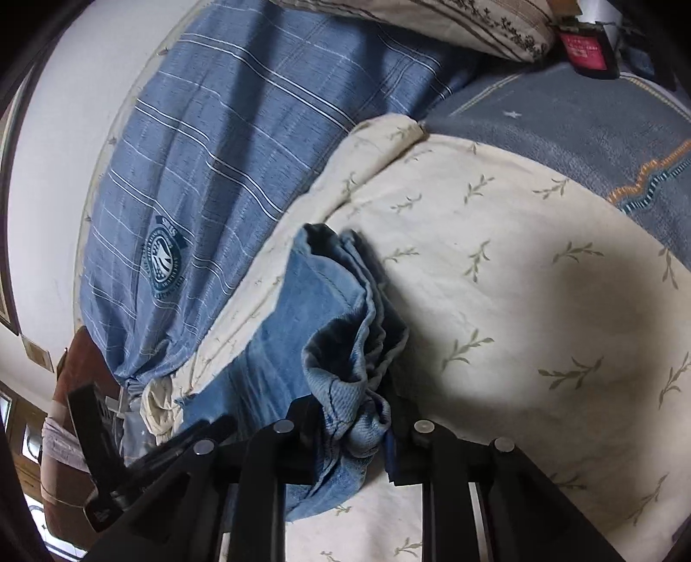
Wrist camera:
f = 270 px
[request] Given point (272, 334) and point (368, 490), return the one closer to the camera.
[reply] point (368, 490)
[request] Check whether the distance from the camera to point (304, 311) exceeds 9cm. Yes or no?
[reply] Yes.
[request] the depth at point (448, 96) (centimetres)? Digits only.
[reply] 26.1
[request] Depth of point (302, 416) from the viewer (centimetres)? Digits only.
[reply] 8.6
